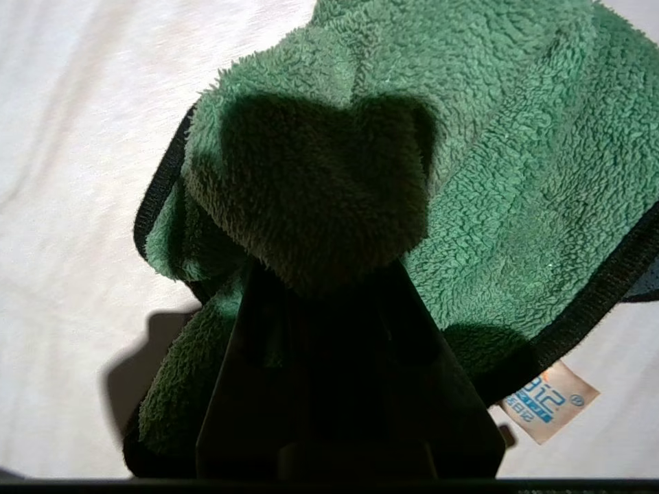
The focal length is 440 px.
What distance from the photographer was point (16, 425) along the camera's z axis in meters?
0.147

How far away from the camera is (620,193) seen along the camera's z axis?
114 mm

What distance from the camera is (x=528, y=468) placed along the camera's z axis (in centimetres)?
16.7

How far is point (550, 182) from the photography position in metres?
0.119

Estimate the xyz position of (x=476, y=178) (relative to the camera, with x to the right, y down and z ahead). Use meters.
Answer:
(0.038, -0.018, 0.119)

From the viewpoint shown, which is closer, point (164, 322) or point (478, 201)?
point (478, 201)

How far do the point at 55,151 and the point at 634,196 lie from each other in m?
0.164

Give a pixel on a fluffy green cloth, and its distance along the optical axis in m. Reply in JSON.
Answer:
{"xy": [500, 172], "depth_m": 0.118}

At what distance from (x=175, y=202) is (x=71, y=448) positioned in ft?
0.342

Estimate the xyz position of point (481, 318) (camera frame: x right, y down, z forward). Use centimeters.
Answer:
(4.2, 2.0, 12.9)

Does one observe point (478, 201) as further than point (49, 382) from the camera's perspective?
No

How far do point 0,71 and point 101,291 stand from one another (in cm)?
7.7

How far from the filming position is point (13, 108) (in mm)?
131

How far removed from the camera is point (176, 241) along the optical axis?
0.118 m

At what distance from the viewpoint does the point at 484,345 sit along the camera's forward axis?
0.128m

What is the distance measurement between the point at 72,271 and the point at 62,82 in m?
0.061

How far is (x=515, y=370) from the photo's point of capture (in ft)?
0.416
